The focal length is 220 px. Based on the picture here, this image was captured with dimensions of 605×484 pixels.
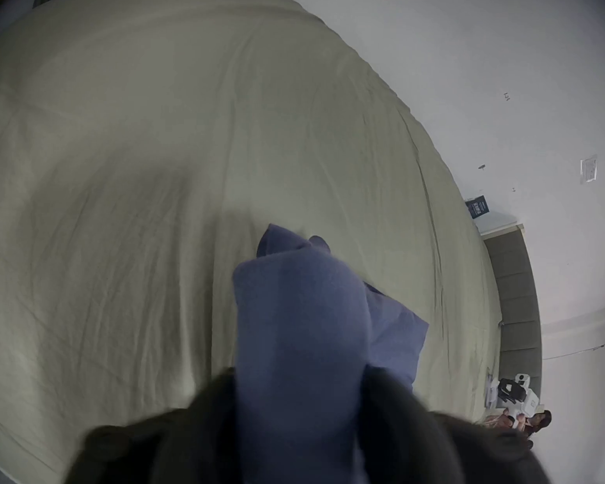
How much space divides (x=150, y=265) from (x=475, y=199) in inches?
58.92

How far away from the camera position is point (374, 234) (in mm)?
264

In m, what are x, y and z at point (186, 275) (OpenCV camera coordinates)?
(-0.071, 0.019, 0.124)

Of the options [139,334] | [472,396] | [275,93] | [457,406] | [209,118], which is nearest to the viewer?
[139,334]

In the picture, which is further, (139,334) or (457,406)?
(457,406)

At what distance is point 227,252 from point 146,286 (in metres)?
0.06

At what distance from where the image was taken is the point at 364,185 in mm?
284

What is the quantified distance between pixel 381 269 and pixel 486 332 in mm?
809

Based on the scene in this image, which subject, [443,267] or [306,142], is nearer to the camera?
[306,142]

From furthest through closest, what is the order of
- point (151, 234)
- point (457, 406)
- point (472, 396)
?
point (472, 396), point (457, 406), point (151, 234)

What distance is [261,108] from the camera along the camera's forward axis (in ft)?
0.68

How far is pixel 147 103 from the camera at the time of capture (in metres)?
0.13

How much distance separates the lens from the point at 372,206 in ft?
0.92

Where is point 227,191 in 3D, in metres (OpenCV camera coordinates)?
(-0.056, -0.038, 0.158)

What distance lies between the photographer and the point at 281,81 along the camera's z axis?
0.24 metres

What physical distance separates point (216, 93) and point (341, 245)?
196mm

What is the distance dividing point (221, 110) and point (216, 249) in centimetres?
13.0

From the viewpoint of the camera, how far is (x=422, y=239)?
36.3 cm

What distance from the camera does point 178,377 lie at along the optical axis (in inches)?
3.96

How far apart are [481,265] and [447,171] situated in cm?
46.1

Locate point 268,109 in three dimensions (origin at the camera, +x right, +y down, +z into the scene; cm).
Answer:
(-3.7, -14.2, 21.1)

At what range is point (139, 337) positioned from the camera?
0.309 feet

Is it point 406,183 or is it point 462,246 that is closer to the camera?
point 406,183
